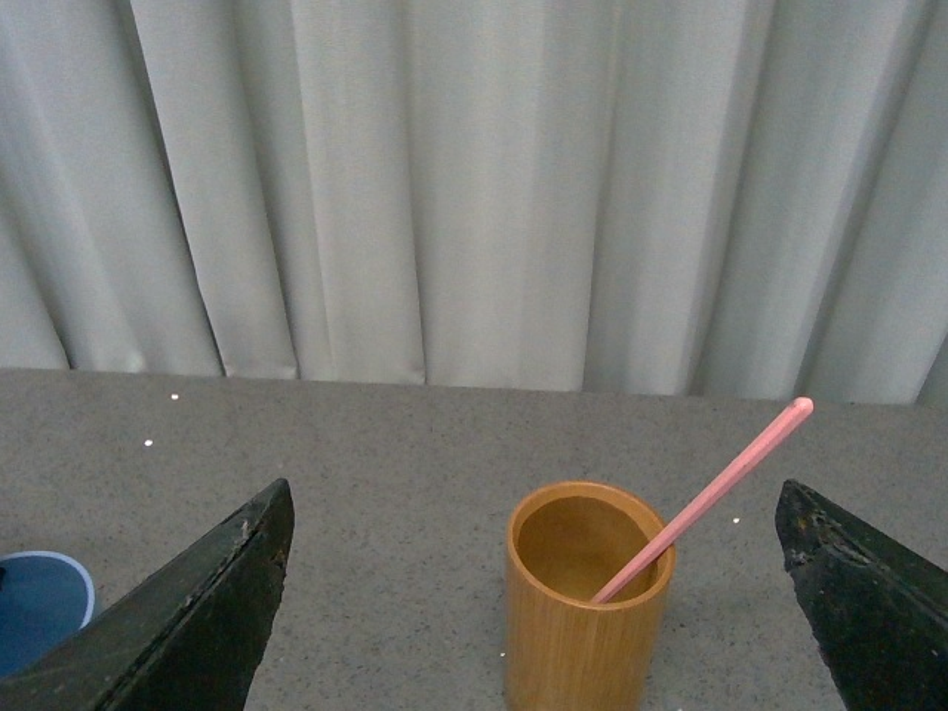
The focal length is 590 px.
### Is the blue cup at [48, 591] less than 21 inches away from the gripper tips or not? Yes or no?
Yes

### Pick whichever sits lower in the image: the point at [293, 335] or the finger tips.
The finger tips

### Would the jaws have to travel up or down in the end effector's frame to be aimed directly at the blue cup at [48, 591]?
Down

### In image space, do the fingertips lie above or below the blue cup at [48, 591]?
Above

